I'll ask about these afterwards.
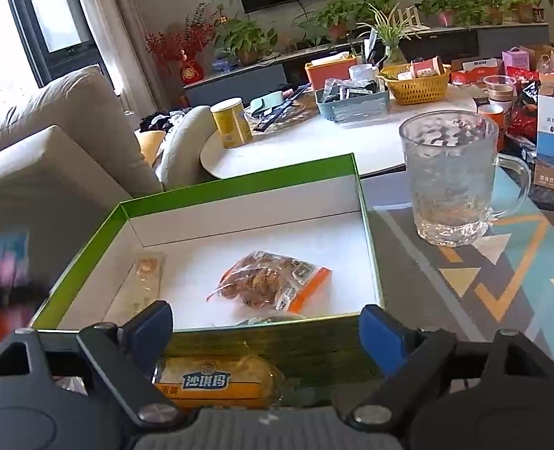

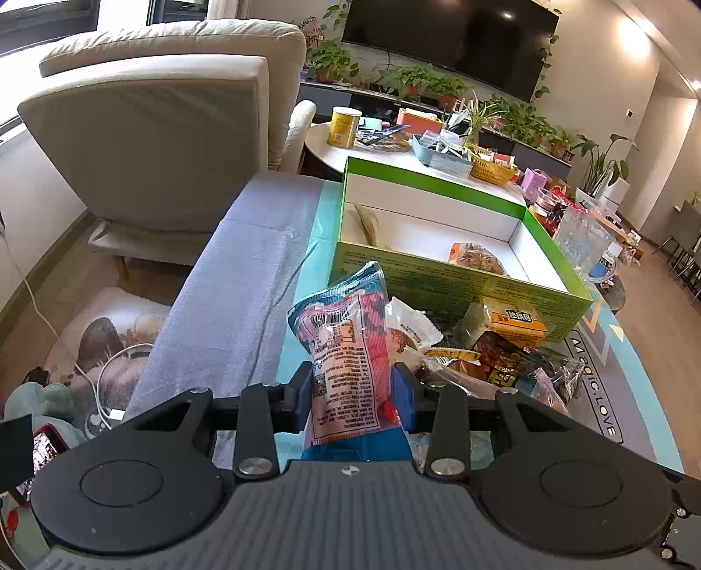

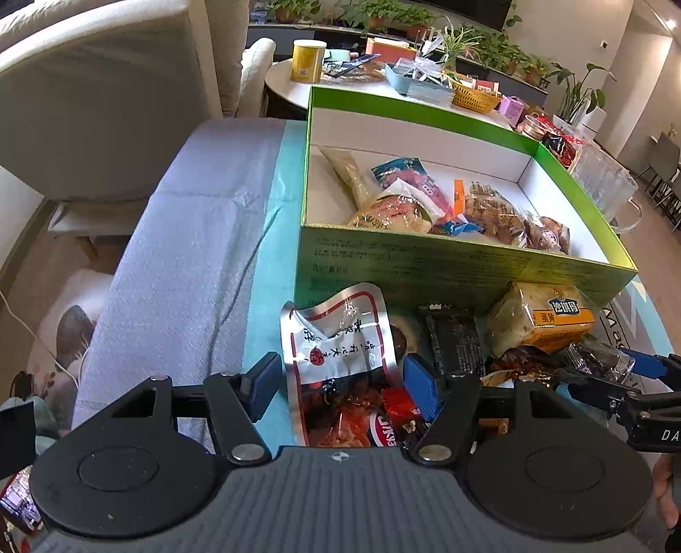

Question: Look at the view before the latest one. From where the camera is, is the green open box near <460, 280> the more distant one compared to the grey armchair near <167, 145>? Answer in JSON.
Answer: {"answer": false}

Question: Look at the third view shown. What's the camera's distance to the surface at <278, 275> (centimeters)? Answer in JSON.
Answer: {"answer_cm": 20.5}

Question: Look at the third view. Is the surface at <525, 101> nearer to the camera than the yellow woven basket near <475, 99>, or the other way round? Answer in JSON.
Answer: {"answer": "yellow woven basket near <475, 99>"}

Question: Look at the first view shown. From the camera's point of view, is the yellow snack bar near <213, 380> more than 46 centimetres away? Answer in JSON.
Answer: {"answer": false}

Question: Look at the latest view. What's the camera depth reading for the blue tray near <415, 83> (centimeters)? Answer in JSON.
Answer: {"answer_cm": 70.1}

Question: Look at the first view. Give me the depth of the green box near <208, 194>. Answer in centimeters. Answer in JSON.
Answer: {"answer_cm": 39.3}

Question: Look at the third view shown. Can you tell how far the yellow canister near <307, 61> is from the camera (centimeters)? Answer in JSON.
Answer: {"answer_cm": 67.3}

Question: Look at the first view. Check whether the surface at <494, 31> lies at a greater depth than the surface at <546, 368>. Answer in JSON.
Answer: {"answer": true}

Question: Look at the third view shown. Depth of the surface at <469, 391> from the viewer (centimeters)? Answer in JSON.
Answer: {"answer_cm": 8.7}

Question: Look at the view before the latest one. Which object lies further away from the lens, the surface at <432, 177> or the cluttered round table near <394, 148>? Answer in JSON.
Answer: {"answer": "cluttered round table near <394, 148>"}

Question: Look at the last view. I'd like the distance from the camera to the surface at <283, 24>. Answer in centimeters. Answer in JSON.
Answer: {"answer_cm": 156.8}

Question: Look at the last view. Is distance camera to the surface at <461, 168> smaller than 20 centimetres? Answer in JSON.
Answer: {"answer": false}

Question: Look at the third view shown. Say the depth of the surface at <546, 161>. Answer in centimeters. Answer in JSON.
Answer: {"answer_cm": 29.7}

